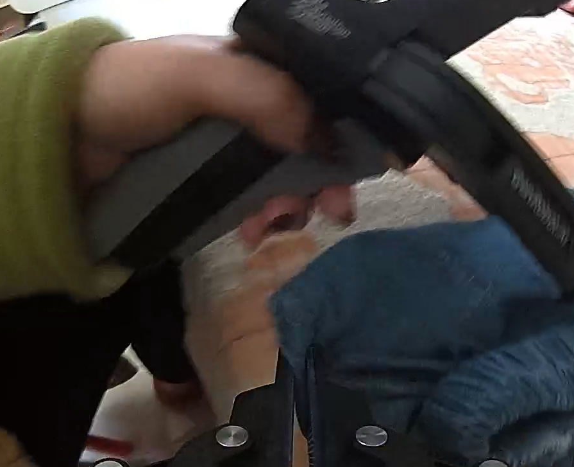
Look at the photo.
Measured from the camera, the closer of the spot at column 320, row 66 and the spot at column 377, row 466 is the spot at column 377, row 466.
Measured from the camera, the closer of the spot at column 489, row 408 and the spot at column 381, row 212 is the spot at column 489, row 408.
Measured from the camera, the closer of the spot at column 502, row 179 and the spot at column 186, row 139 is the spot at column 502, row 179.
